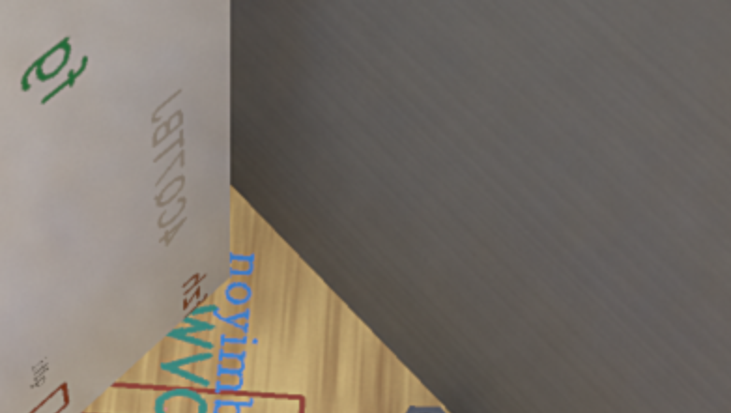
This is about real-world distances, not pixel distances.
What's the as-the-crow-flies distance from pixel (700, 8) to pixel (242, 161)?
0.191 m.
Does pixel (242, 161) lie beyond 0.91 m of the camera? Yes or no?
No.
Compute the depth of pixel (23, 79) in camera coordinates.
0.311 m.
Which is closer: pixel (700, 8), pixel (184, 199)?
Pixel (700, 8).
